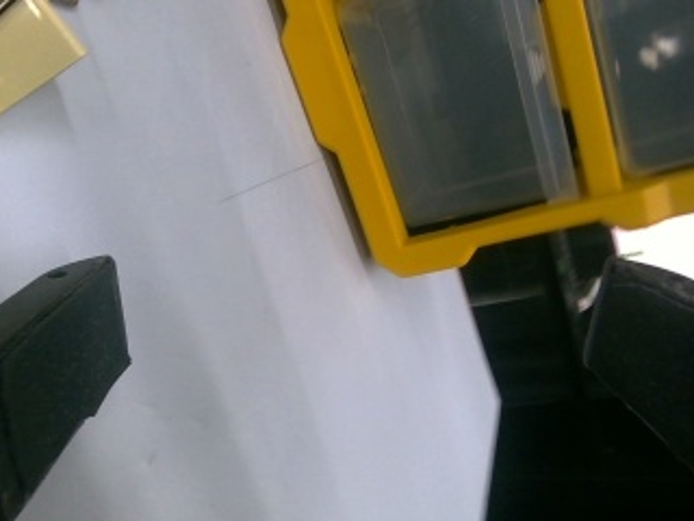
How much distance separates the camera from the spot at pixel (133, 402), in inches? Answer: 4.5
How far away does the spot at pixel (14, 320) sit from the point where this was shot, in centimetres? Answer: 6.0
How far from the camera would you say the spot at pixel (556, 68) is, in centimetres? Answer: 19.2
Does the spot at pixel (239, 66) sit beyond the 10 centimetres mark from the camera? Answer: Yes
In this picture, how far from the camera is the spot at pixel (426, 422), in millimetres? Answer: 295
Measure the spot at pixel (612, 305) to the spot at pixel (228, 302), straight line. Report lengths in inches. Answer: 4.3
